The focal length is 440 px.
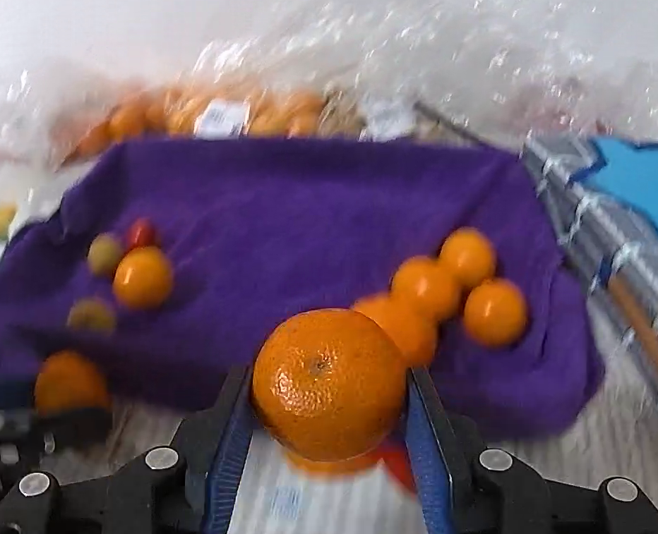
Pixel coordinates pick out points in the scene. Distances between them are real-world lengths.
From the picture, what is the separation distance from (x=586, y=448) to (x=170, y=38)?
54.3cm

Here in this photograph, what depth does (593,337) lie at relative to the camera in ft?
0.679

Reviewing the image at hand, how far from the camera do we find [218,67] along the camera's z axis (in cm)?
41.6

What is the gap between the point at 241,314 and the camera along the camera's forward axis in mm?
234

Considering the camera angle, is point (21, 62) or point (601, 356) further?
point (21, 62)

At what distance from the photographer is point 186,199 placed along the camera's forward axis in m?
0.325

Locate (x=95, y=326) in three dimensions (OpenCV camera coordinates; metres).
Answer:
(-0.123, 0.032, 0.204)

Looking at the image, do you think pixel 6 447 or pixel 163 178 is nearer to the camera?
pixel 6 447

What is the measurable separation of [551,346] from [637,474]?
0.080 meters

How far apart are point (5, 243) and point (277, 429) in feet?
1.142

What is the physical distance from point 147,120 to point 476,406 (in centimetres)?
43.3

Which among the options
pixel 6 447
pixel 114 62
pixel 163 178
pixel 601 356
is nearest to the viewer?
pixel 6 447

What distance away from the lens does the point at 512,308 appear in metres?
0.190

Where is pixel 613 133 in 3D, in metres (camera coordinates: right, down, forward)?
(0.262, -0.123, 0.326)

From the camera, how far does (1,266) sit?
8.86 inches

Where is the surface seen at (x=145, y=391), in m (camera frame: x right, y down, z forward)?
(-0.087, 0.059, 0.188)

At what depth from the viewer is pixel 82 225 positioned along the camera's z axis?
0.282 metres

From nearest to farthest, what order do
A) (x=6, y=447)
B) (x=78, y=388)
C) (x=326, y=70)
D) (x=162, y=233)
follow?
(x=6, y=447), (x=78, y=388), (x=162, y=233), (x=326, y=70)

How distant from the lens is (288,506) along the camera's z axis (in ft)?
0.528

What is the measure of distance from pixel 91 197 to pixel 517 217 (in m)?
0.305

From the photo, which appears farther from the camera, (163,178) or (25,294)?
(163,178)

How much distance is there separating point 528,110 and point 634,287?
22.2 centimetres

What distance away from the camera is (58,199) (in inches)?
13.96
